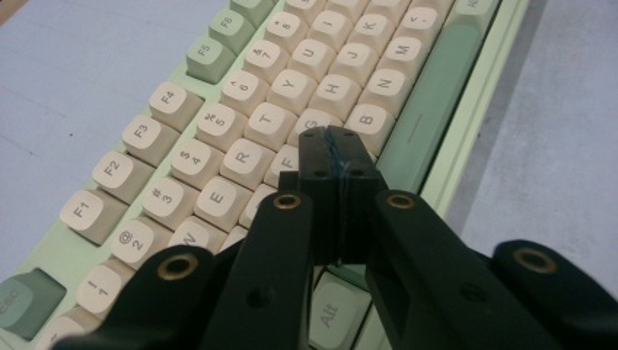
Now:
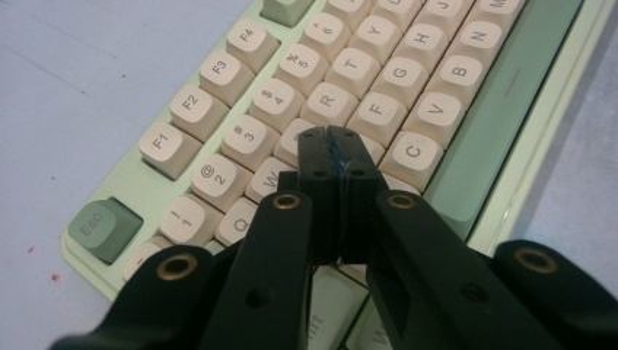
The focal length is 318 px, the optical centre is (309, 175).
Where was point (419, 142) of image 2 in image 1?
hidden
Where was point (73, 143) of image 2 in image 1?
[19, 206]
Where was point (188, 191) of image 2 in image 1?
[111, 257]
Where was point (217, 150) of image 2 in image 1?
[140, 214]
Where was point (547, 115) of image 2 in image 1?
[452, 156]
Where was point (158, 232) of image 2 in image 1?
[77, 303]
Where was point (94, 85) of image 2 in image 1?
[42, 145]
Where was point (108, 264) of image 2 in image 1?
[28, 340]
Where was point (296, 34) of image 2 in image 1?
[217, 91]
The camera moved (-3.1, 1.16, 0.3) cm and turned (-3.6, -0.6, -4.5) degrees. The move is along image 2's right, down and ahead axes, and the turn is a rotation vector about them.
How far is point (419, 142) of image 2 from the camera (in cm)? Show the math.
In image 1: hidden, so can't triangulate
Estimated depth ≈ 11.0 cm
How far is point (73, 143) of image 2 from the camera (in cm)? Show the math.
In image 1: (19, 206)
Lens distortion: small
With the camera's turn undone = (19, 206) rotated by (3.6, 0.6, 4.5) degrees = (25, 163)
Shift in x = 25 − 73 = -48 px
Pixels from centre = 25 − 309 = -284 px
Depth = (focal length × move right − pixels from centre × move ahead) ÷ shift = (318 × (-3.1) − (-284) × 0.3) ÷ (-48) = (-985.8 − (-85.2)) ÷ (-48) = -900.6 ÷ (-48) = 18.8 cm
